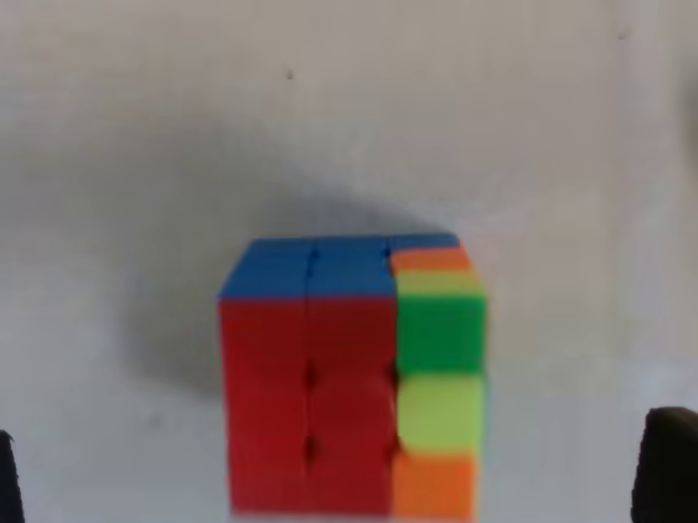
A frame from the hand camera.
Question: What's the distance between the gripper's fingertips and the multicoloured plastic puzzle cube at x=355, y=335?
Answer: 3.5 centimetres

